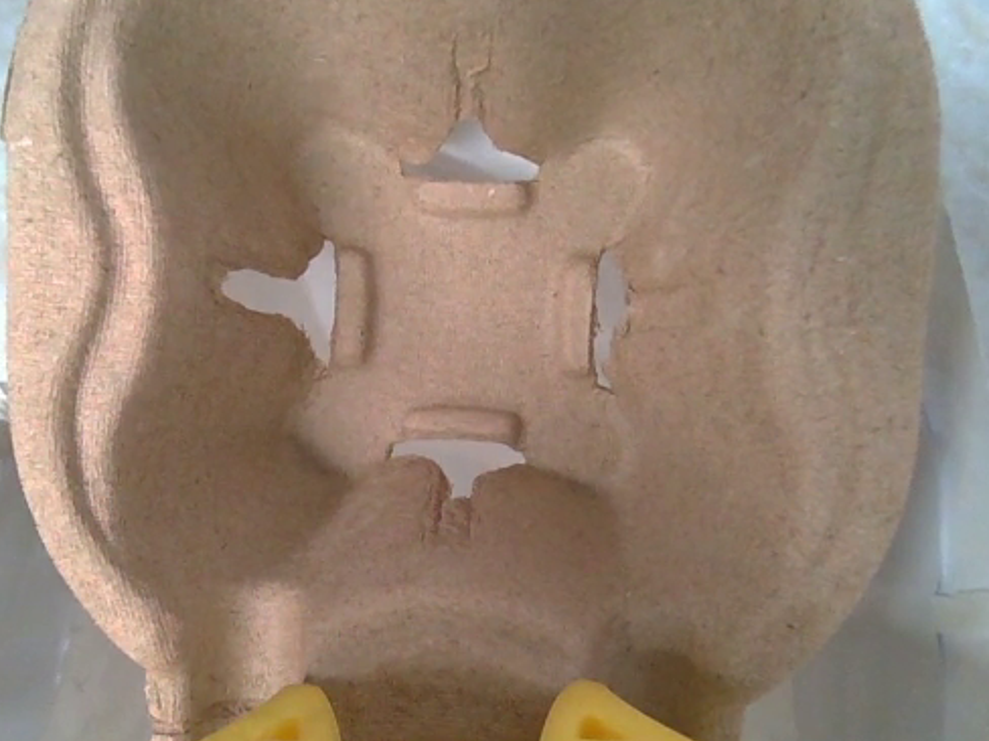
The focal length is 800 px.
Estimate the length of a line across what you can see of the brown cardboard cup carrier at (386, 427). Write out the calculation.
Real span ≈ 10.2 cm
Endpoints: (11, 427), (917, 427)
Span in the image = 917 − 11 = 906 px
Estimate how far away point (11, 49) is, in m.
0.43
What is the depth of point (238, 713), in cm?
9.8
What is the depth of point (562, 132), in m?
0.11
